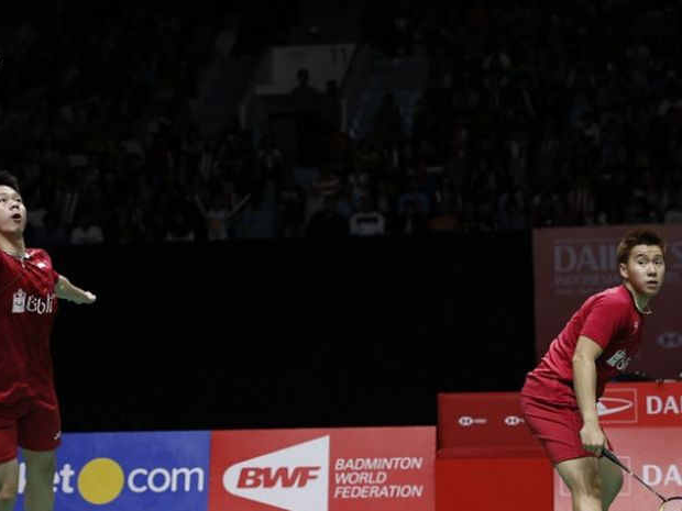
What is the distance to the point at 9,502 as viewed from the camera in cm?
1312

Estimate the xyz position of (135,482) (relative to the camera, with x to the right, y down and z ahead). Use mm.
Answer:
(-1303, 1447, 18393)

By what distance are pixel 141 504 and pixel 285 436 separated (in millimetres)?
1019

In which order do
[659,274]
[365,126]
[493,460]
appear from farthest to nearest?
[365,126]
[493,460]
[659,274]

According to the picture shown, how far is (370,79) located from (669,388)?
694 inches

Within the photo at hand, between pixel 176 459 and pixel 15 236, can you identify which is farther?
pixel 176 459

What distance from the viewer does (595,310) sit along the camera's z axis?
12.3 m

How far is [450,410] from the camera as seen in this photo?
65.5 ft

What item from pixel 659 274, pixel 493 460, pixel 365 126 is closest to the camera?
pixel 659 274

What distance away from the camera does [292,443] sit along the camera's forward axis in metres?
18.4

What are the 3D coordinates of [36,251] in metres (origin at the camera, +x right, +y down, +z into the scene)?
(-1.46, -0.02, 13.87)

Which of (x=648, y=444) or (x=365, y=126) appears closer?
(x=648, y=444)

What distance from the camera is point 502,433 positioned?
19.5 m

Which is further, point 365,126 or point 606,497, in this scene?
point 365,126

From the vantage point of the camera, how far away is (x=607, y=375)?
41.6ft

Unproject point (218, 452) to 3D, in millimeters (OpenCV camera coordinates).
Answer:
(-785, 1259, 18516)

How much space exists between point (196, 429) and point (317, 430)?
7907 millimetres

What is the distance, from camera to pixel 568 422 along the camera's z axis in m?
12.6

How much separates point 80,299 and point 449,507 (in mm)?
4157

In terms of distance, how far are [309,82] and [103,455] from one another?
19.0 m

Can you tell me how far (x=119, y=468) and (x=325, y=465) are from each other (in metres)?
1.32

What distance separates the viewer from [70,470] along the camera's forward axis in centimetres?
1860

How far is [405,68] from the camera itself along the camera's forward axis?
36287 millimetres
